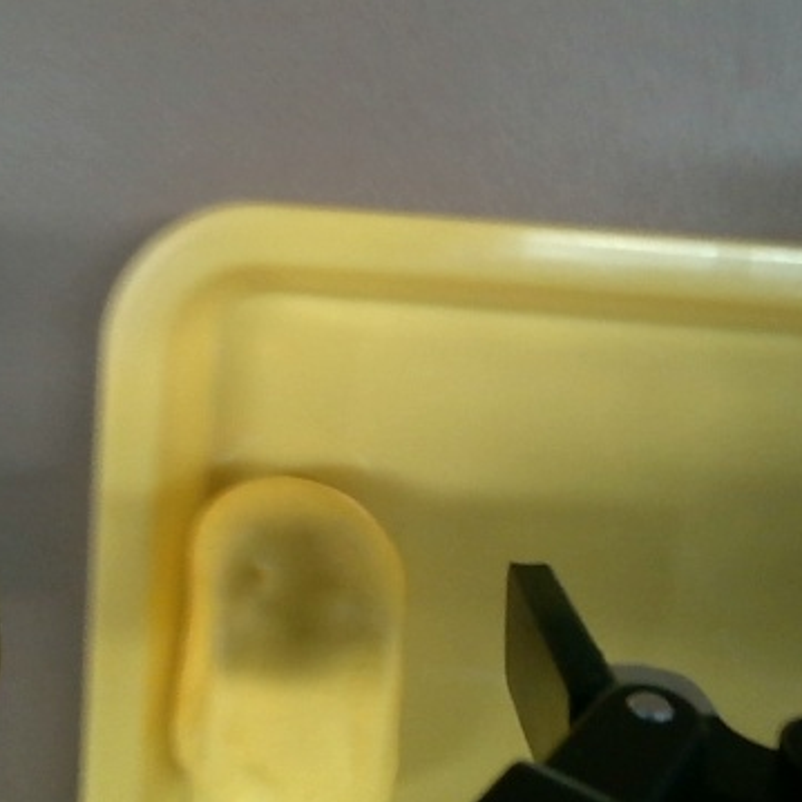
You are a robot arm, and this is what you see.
The distance from the camera to the tray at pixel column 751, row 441 is 9.1 inches.
The left/right displacement of the tray relative to the tool tip is 5.1 inches to the right.
To be aimed dead at the tray, I should move in my camera view up.
